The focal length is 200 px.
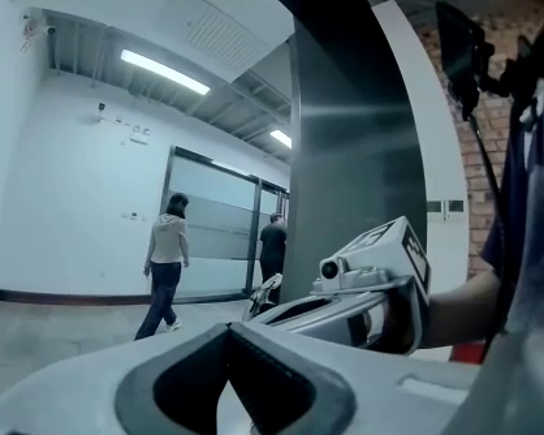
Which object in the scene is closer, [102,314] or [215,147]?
[102,314]

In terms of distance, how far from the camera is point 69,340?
989 millimetres

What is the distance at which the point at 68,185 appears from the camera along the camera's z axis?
1.661 meters

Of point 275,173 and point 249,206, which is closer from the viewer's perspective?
point 249,206

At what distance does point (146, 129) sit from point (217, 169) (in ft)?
4.685

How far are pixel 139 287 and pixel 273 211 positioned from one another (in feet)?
10.322

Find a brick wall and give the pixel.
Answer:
(462, 126)

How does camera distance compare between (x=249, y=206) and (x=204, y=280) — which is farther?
(x=249, y=206)

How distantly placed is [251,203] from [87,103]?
11.051ft

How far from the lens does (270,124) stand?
337.1 centimetres

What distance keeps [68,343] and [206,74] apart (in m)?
3.475

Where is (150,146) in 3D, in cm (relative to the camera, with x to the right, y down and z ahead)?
(-179.9, -112.4, 254.0)

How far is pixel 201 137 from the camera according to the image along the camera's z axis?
3222mm

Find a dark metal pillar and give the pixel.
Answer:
(354, 162)

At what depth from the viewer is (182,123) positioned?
9.731ft

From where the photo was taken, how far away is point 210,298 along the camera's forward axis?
3.112m

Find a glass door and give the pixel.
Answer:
[211, 227]

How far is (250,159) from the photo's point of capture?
4.071 meters

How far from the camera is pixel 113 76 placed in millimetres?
1979

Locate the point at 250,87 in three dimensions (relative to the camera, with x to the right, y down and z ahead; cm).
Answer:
(-23.8, -185.0, 254.8)
